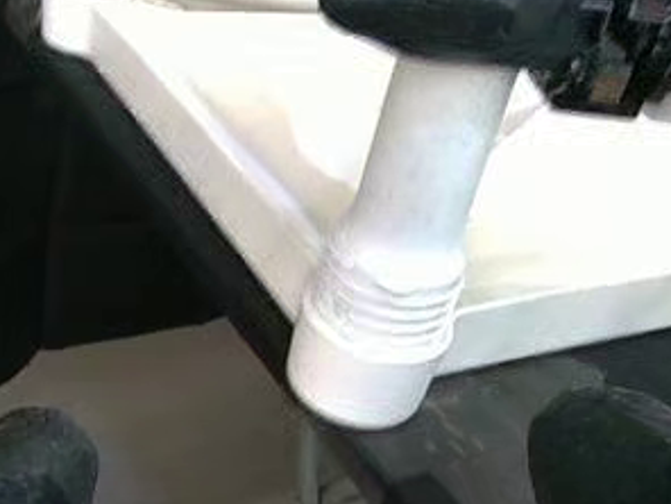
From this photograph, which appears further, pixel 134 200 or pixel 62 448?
pixel 134 200

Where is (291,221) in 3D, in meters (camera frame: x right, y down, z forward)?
(-0.018, -0.012, 0.373)

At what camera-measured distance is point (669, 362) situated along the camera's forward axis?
42.9 centimetres

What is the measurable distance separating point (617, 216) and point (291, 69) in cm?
21.4

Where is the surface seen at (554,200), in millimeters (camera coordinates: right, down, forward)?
(118, -27, 521)

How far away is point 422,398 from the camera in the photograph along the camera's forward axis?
14.22 inches

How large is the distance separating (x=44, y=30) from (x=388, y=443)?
348mm

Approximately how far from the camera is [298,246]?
364mm

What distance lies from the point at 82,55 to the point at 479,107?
1.094 feet

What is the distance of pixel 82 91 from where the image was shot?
511mm

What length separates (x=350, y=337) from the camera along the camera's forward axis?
1.059 feet

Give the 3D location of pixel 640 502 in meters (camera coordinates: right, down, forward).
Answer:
(0.026, 0.022, 0.081)

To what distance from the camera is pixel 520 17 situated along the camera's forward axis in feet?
0.778

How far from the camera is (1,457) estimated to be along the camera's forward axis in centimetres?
8.1

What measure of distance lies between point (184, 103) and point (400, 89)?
18.7cm

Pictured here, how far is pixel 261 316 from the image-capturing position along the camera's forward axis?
0.379 m

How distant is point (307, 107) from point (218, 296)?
0.591 ft

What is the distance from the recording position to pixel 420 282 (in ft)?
1.020

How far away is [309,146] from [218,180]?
9.9 cm
